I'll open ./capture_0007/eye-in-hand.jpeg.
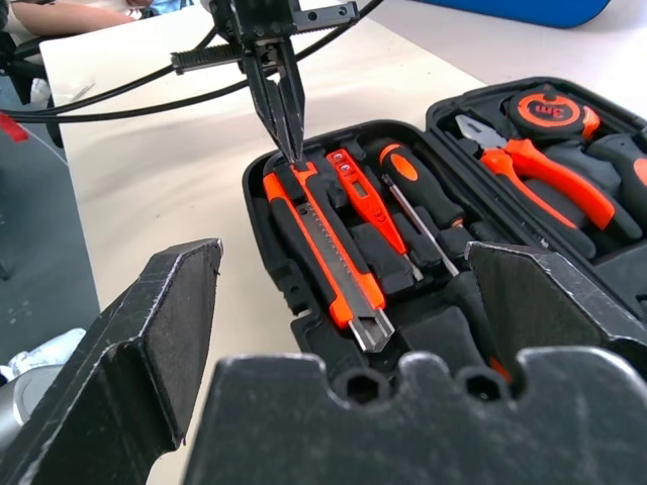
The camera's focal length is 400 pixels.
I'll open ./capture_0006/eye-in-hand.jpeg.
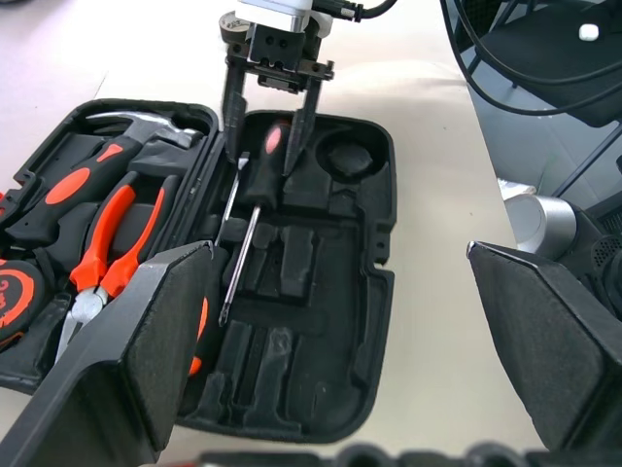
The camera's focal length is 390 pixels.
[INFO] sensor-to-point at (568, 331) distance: 6.5 cm
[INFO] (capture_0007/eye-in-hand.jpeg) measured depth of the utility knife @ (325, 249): 23.2 cm
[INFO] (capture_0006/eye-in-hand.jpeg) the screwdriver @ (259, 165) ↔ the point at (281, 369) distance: 15.5 cm
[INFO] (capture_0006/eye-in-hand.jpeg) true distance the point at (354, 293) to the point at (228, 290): 8.0 cm
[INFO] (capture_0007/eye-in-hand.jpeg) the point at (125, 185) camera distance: 32.6 cm
